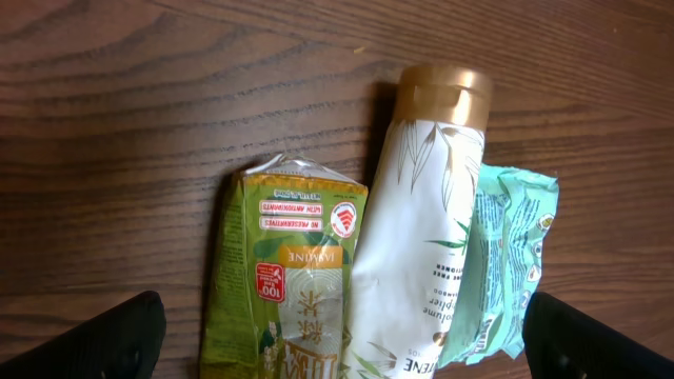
**how far past the spot at pixel (332,275) is the spot at pixel (531,188), depth-wise
I need it in centimetres. Reply in plain English.**
The camera's distance to the spot at pixel (531,188) is greater than its distance to the spot at pixel (332,275) by 7.2cm.

**I'd like to know the distance between the spot at pixel (432,82) and the spot at pixel (531,188). I need it in centimetres. Reply in plain English.**
Measured point to point, the spot at pixel (432,82) and the spot at pixel (531,188) are 10.0cm apart.

**Estimate how far from the lens the spot at pixel (611,98) is. I need it in centimetres. Reply in plain English.**
The estimated depth of the spot at pixel (611,98) from the camera is 29.5cm.

**Find the depth of the spot at pixel (345,297). I need it in centimetres. Reply in plain English.**
The distance between the camera and the spot at pixel (345,297) comes out to 14.2cm.

**Let me know the depth of the spot at pixel (177,99). I need it in centimetres. Reply in plain English.**
The distance between the lens and the spot at pixel (177,99) is 15.4cm.

